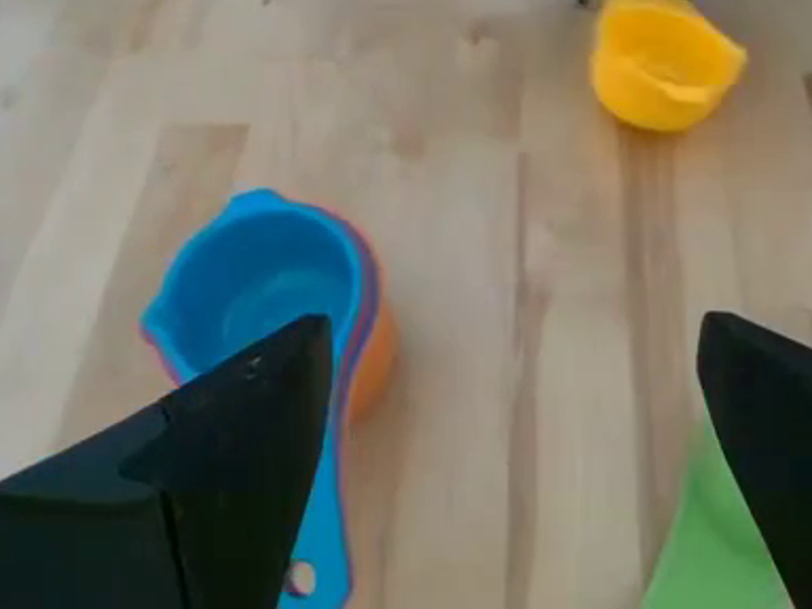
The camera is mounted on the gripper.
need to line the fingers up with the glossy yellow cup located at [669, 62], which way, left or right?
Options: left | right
right
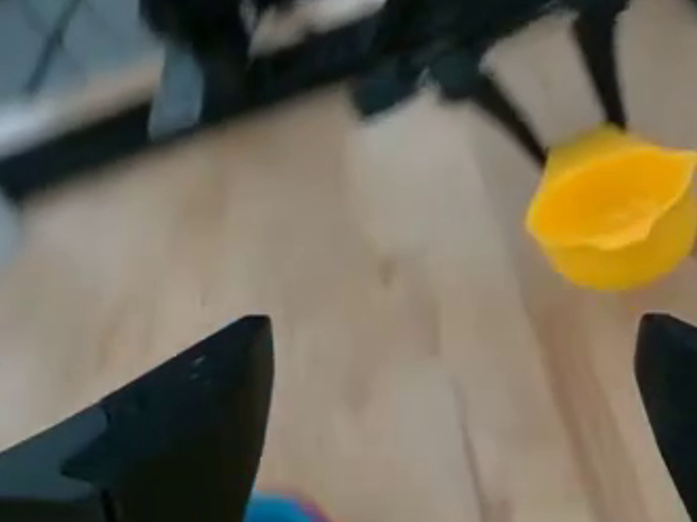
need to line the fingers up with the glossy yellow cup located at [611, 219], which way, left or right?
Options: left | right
right
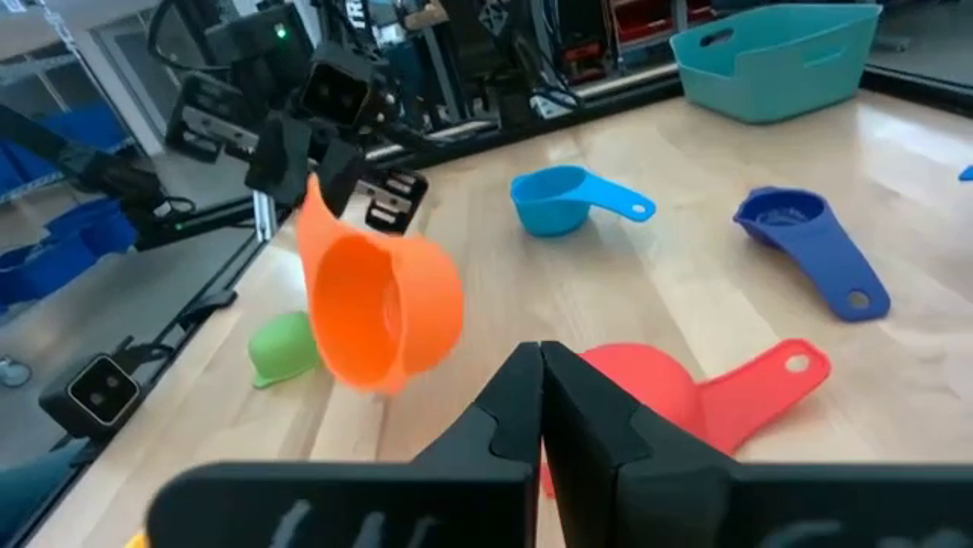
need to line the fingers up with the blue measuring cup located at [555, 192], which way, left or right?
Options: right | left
right
